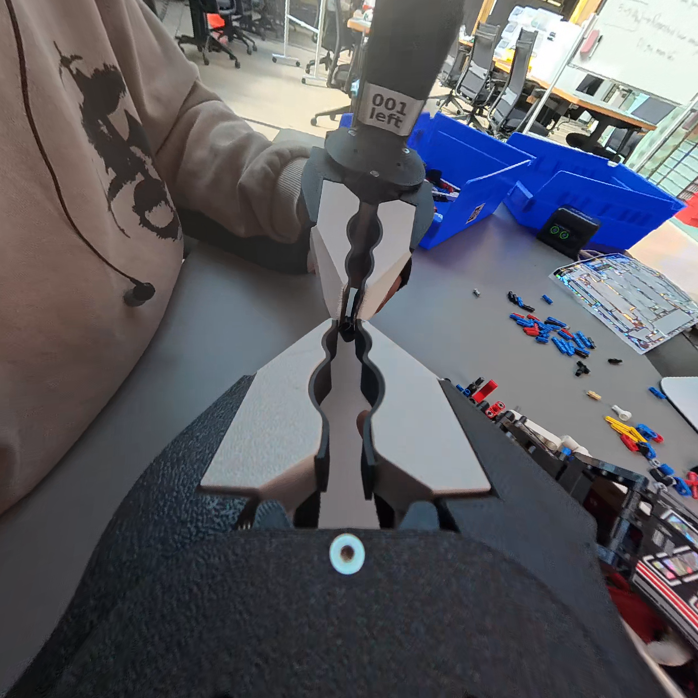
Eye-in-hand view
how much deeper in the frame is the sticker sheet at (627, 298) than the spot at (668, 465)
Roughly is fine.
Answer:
16 cm.
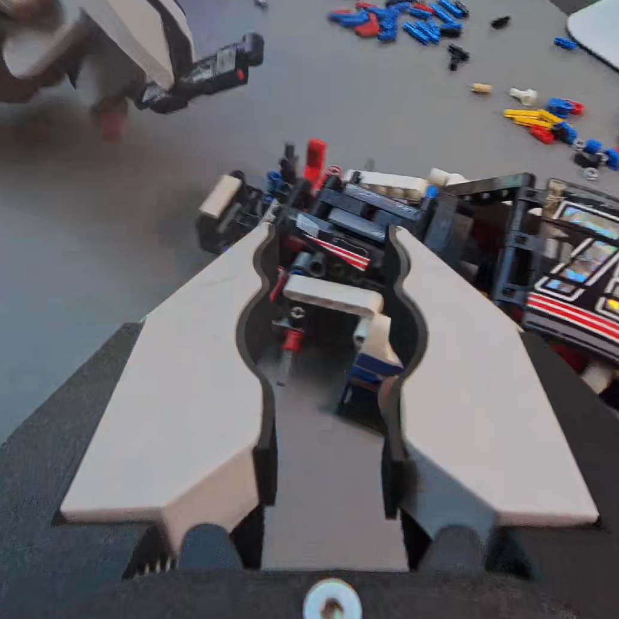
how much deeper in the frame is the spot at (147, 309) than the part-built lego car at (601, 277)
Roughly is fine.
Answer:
6 cm.
